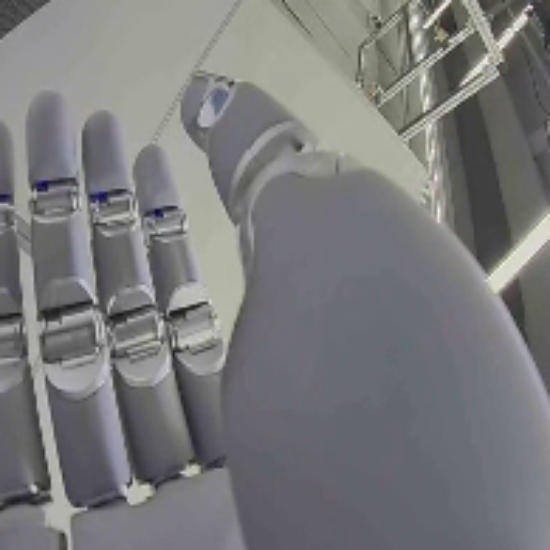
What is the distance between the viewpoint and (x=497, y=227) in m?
2.283

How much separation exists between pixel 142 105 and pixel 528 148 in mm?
2422

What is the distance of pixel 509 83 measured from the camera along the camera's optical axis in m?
2.357

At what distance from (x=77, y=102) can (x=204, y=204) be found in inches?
17.22

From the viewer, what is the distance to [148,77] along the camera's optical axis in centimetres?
97.0

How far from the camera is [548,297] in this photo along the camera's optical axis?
1.853m

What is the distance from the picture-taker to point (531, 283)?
1956mm

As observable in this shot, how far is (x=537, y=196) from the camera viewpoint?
2.082 metres

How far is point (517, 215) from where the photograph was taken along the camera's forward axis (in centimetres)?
218.0

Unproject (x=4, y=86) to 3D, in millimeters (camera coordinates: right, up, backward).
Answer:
(-678, 367, -754)

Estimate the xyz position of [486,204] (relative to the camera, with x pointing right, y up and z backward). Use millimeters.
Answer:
(1474, 373, -2391)

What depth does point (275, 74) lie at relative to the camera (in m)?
1.109

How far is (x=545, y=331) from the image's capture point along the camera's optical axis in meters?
1.836

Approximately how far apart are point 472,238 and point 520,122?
2.470ft

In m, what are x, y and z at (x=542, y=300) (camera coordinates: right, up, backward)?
(1.543, -0.142, -1.884)
